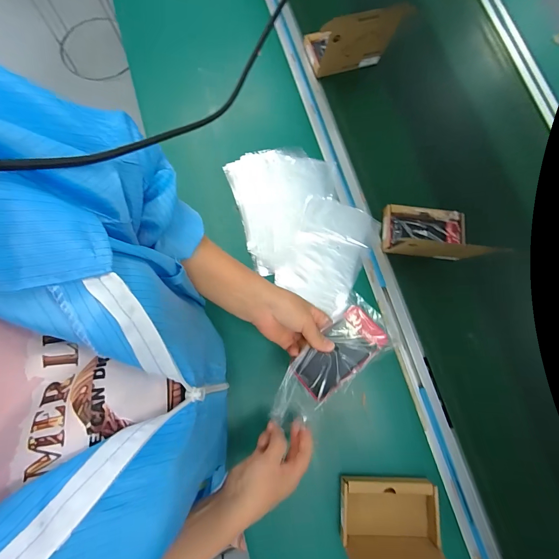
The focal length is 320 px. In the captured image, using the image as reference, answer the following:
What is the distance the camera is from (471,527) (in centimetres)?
47.2

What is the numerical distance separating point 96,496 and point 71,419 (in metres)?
0.041

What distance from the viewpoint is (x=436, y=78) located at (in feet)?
2.236

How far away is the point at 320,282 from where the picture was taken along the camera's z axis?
545 mm

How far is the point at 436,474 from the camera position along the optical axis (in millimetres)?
478

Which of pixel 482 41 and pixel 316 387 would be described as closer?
pixel 316 387

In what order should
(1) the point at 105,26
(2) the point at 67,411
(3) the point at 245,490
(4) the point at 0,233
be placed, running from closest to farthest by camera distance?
(4) the point at 0,233 → (2) the point at 67,411 → (3) the point at 245,490 → (1) the point at 105,26

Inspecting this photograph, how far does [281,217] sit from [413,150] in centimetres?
38.8

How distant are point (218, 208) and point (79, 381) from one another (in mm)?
594

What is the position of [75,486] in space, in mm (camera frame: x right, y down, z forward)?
(-96, 98, 150)

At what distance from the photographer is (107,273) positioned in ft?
0.577

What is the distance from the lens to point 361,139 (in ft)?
2.274

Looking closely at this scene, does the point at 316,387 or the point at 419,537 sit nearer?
the point at 316,387

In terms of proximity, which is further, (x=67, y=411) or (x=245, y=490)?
(x=245, y=490)

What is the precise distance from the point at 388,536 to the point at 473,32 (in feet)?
3.664

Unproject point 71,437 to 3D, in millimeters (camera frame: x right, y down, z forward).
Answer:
(-109, 83, 167)

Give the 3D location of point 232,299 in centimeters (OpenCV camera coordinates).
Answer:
(-5.4, 2.4, 37.0)

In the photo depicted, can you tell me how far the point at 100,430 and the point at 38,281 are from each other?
8.8cm

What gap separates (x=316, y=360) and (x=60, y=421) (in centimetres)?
28.6

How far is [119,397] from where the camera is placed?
191mm

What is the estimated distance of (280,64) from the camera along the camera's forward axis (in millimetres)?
623

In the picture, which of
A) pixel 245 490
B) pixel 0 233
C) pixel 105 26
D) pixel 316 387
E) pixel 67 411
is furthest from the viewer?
pixel 105 26

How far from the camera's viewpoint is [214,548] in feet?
0.999
